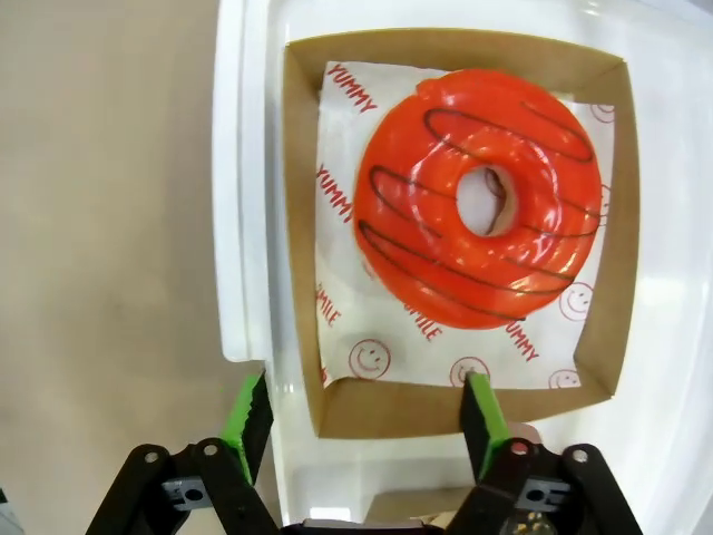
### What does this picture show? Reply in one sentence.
A red glazed donut with dark drizzled lines sits on printed paper in a brown box inside a white container, with two green-tipped gripper fingers at the bottom of the view.

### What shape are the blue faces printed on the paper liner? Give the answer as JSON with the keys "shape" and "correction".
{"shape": "round", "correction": "The printed faces are red, not blue."}

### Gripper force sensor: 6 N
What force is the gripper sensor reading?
6 N

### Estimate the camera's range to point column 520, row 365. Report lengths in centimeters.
17.0 centimeters

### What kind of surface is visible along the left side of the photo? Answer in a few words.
A plain beige surface

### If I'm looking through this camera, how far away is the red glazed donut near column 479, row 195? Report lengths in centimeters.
15.7 centimeters

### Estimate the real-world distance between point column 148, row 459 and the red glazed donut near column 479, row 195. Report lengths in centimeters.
15.0 centimeters

